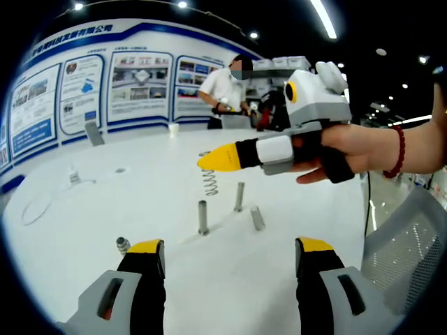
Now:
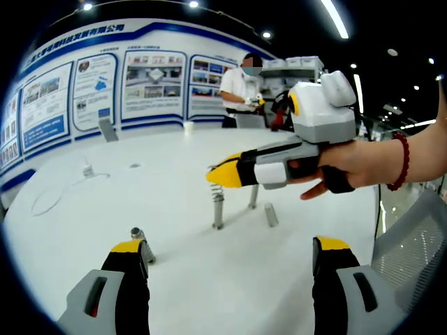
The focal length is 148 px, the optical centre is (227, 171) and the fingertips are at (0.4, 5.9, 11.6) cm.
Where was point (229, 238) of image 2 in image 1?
[215, 243]
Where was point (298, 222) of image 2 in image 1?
[285, 224]
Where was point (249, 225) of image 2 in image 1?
[235, 229]
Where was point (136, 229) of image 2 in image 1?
[121, 239]
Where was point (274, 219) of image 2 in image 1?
[261, 222]
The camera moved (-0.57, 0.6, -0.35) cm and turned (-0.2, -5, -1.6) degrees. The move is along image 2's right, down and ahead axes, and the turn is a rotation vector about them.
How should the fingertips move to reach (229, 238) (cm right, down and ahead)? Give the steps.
Same point in image 1: (215, 243)
Lens distortion: small
Corrected for the turn = (215, 243) rotated by (0.2, 5, 1.6) degrees = (226, 242)
Disparity in y = 242 - 238 = 4 px, too small to triangulate
Depth ~ 20.2 cm
Right of the camera ~ 0.3 cm
Down from the camera ~ 9.9 cm
From the fingertips = (right, down, depth) - fingertips = (0.3, 9.9, 20.2) - (0.4, 5.9, 11.6) = (-0.1, 4.0, 8.6) cm
Between the fingers? no
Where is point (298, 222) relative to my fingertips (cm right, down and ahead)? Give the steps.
Same point in image 1: (285, 224)
Lens distortion: too large to triangulate
Depth ~ 23.5 cm
Right of the camera ~ 12.9 cm
Down from the camera ~ 9.3 cm
From the fingertips = (right, down, depth) - fingertips = (12.9, 9.3, 23.5) - (0.4, 5.9, 11.6) = (12.5, 3.4, 11.9) cm
Between the fingers? no
